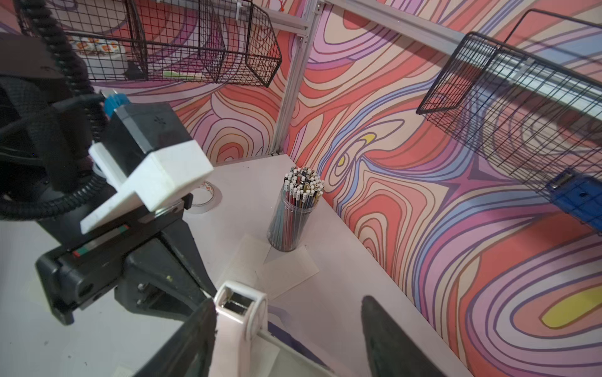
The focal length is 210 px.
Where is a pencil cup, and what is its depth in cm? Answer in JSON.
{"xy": [291, 214], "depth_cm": 44.0}
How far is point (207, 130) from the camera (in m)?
0.635
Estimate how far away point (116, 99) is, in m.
0.123
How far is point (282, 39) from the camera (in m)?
0.585
